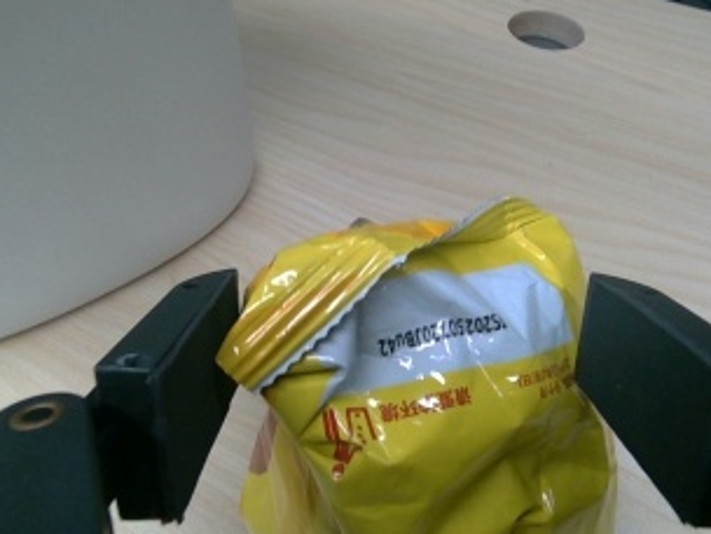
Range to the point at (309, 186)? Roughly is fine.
24 cm
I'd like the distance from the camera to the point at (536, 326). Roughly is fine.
9 cm
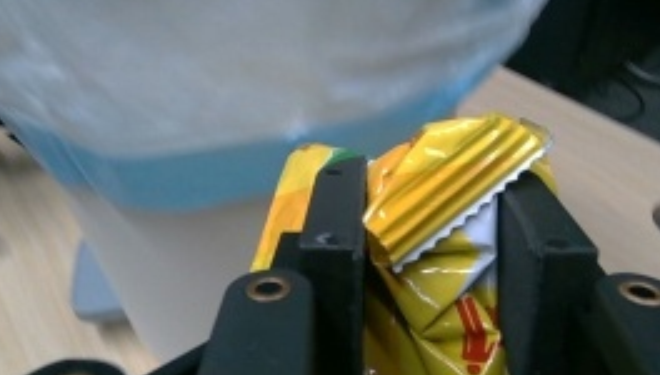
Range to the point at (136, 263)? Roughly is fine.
24 cm
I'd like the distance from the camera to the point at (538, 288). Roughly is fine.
7 cm
